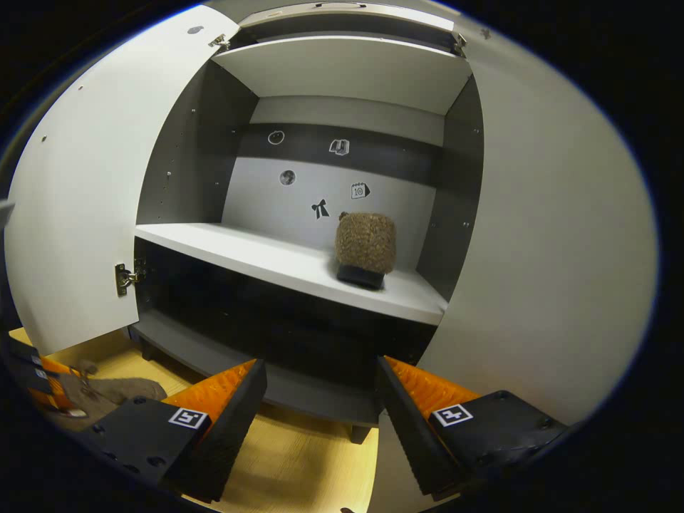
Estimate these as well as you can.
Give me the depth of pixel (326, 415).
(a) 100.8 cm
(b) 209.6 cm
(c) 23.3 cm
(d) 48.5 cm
(c) 23.3 cm
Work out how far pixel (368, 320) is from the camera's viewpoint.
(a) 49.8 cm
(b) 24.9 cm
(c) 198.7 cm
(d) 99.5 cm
(a) 49.8 cm
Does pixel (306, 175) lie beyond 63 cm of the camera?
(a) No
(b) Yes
(a) No
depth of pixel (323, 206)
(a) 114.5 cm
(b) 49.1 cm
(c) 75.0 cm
(b) 49.1 cm
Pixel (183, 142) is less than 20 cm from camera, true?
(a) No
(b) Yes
(a) No
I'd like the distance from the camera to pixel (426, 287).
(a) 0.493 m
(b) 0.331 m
(b) 0.331 m
